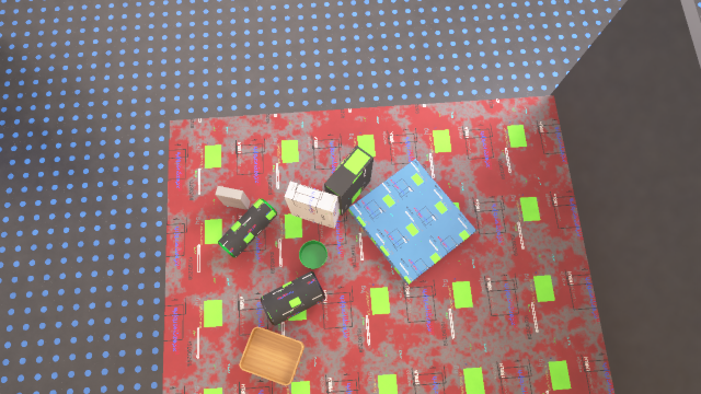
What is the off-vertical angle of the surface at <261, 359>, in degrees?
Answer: ~90 degrees
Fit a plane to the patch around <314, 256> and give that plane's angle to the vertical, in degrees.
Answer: ~90 degrees
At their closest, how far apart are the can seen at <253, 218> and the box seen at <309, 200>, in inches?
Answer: ~1 in
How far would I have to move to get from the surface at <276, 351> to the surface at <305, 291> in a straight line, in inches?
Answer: ~6 in
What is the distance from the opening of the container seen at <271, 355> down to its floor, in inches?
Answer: ~1 in
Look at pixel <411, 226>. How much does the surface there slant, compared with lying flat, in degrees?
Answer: ~0 degrees
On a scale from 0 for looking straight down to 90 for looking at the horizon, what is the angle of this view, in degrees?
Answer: ~16 degrees
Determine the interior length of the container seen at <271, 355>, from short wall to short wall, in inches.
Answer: ~4 in
